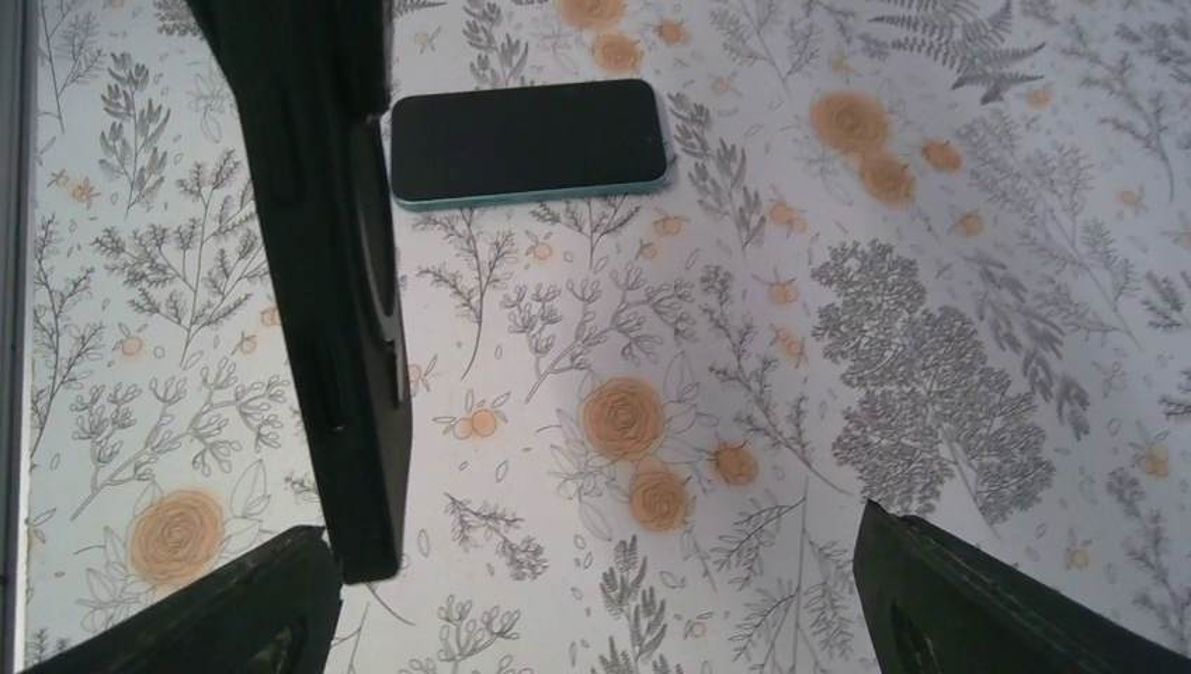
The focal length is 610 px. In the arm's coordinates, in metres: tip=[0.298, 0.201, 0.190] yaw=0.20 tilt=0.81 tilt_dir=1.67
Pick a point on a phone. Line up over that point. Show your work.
Phone: pixel (559, 141)
Spot straight below the gripper: (571, 566)
Offset right in the picture ≈ -0.011 m
Offset up in the picture ≈ 0.217 m
Picture right, in the arm's axes = (cos(yaw), sin(yaw)) = (cos(0.20), sin(0.20)) = (0.980, 0.199)
Picture up, in the arm's axes = (-sin(yaw), cos(yaw)) = (-0.199, 0.980)
Move = offset right × picture right + offset up × picture up = -0.011 × (0.980, 0.199) + 0.217 × (-0.199, 0.980) = (-0.054, 0.210) m
Target = tip + move = (0.298, 0.201) + (-0.054, 0.210) = (0.244, 0.411) m
Distance to move = √((-0.054)² + 0.210²) = 0.217 m
Lined up to begin with (within 0.02 m)? 0.217 ≥ 0.02, so no
